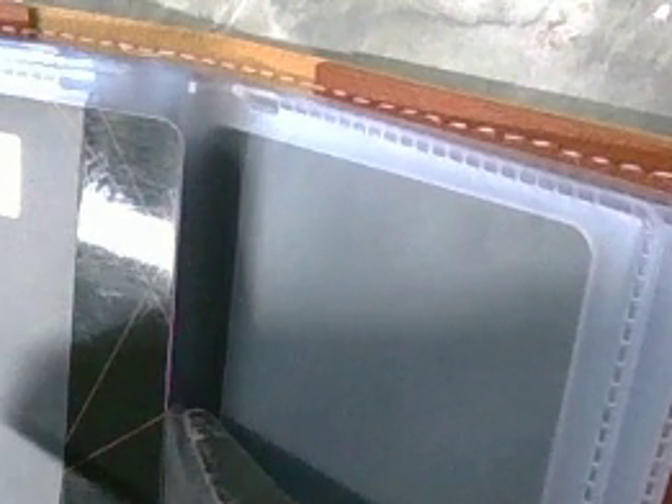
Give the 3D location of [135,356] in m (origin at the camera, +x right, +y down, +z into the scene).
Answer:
(-0.025, 0.013, 0.139)

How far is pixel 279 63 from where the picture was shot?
13.6 cm

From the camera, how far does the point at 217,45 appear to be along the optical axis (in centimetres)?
14.0

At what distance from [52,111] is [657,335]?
0.238ft

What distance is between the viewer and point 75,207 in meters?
0.137

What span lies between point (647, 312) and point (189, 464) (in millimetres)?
48

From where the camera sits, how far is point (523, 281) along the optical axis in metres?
0.117

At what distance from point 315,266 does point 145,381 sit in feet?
0.089

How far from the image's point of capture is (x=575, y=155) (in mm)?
117

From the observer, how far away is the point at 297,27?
13.7 cm

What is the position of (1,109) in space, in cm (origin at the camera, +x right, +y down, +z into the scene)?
(-4.2, -1.8, 13.7)

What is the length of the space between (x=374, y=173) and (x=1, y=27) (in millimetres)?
62

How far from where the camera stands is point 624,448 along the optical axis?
0.115 meters

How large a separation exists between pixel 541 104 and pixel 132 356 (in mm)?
57

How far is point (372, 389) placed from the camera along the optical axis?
5.12 inches

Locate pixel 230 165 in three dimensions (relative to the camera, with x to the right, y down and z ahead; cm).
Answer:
(-1.3, -1.0, 13.4)

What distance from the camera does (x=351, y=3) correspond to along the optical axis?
5.20 inches
